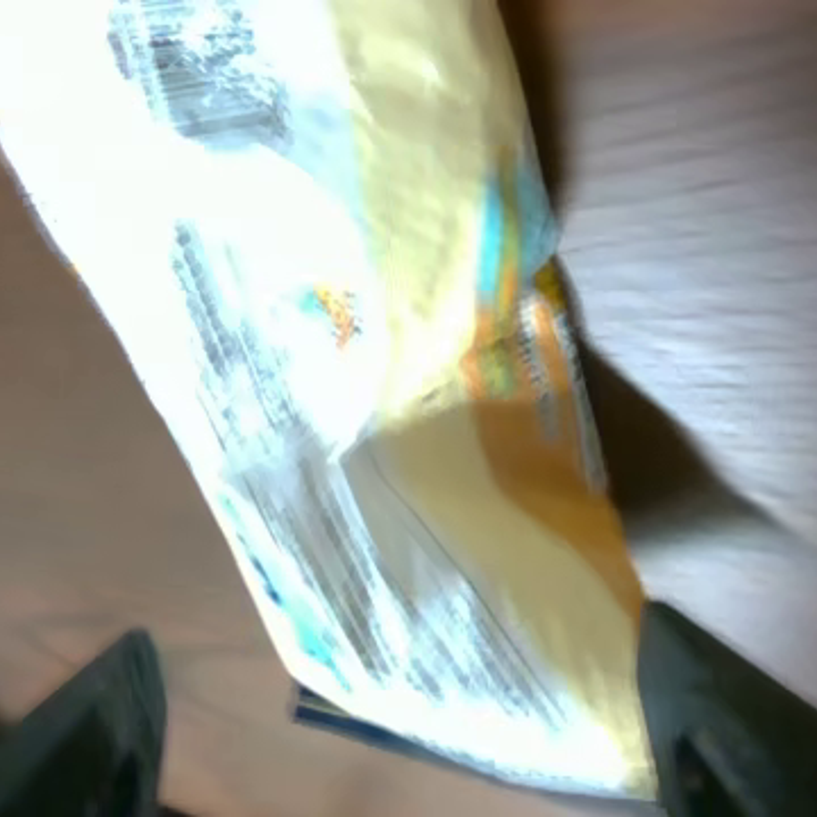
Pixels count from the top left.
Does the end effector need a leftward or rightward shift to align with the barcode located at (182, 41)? Left.
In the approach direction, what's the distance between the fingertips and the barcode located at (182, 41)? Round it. 4 centimeters.
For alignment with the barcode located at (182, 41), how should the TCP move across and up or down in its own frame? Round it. Left: 3 centimeters and up: 7 centimeters.
